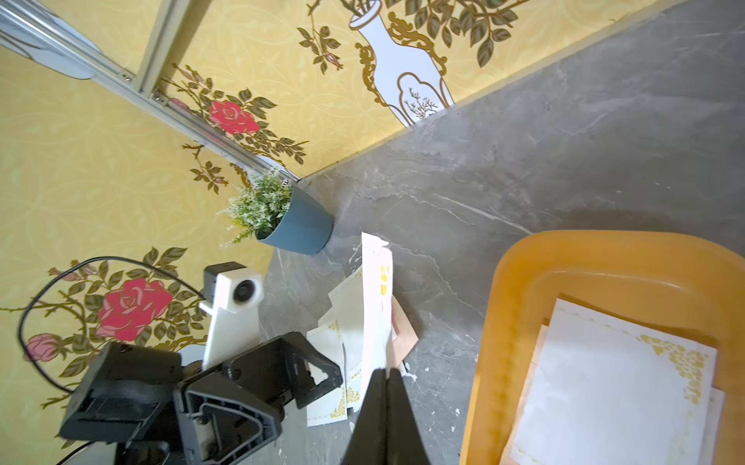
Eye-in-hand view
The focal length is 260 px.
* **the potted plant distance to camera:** 506 mm
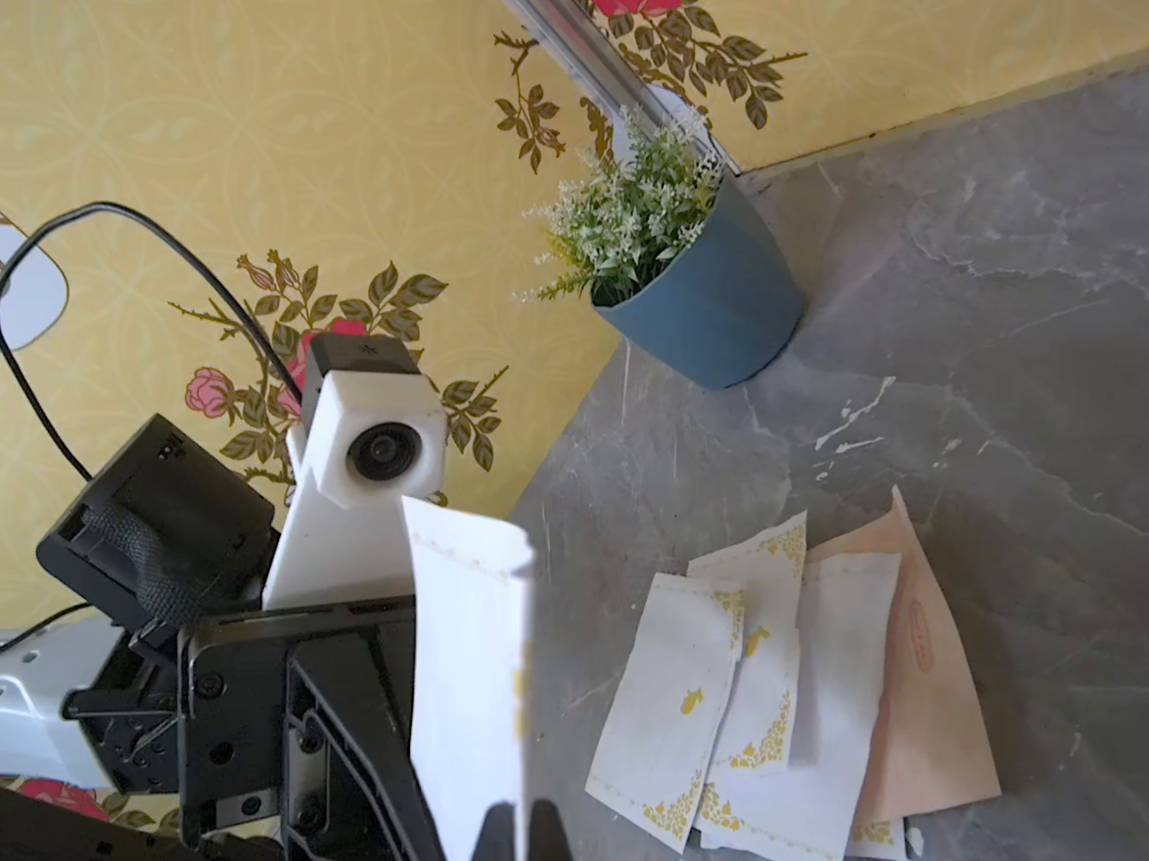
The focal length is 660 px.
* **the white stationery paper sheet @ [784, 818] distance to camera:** 307 mm
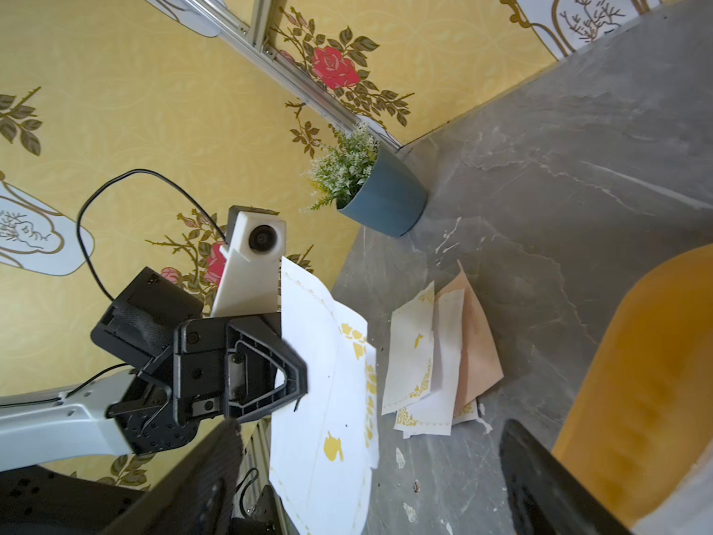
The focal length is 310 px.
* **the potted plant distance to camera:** 506 mm
